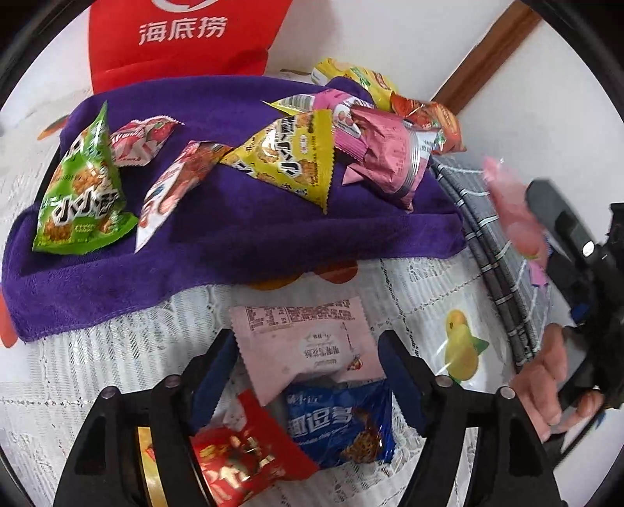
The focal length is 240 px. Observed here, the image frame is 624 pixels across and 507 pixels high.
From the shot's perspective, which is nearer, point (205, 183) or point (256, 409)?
point (256, 409)

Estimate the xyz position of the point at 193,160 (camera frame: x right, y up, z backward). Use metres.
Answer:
(-0.072, 0.070, -0.128)

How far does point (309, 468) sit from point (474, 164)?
650mm

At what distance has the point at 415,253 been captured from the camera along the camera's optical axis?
185 millimetres

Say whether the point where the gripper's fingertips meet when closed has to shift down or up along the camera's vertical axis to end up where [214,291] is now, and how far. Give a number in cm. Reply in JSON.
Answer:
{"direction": "up", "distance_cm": 2.3}

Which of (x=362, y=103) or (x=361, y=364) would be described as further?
(x=362, y=103)

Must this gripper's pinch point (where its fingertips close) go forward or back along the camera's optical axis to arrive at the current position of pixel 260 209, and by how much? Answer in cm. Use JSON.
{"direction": "forward", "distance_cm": 2.3}

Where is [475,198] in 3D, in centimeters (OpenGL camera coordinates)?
(21.4, 9.3, -24.2)

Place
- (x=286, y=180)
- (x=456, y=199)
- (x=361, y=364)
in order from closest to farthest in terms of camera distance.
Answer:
(x=361, y=364), (x=286, y=180), (x=456, y=199)

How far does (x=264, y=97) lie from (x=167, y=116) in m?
0.106

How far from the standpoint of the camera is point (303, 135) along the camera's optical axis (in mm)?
128

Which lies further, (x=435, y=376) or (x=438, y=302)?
(x=438, y=302)

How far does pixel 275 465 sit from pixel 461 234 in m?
0.241

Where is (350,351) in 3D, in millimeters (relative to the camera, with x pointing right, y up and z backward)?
(25, -47, -132)

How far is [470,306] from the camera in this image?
196mm

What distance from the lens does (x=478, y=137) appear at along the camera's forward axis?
1.324 feet

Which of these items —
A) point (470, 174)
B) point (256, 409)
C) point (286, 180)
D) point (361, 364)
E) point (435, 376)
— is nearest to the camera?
point (435, 376)

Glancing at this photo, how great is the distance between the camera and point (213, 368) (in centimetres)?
8.2

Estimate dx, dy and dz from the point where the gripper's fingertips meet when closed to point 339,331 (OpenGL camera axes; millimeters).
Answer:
(19, -1, -6)

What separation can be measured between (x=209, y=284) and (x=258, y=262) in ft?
0.098

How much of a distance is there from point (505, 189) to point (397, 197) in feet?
0.294

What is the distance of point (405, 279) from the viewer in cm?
17.9

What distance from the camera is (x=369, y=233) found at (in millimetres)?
141

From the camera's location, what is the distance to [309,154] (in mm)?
136

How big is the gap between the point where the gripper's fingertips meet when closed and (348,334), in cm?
2.6

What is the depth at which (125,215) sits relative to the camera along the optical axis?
0.369 ft

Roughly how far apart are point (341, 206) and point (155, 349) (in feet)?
0.524
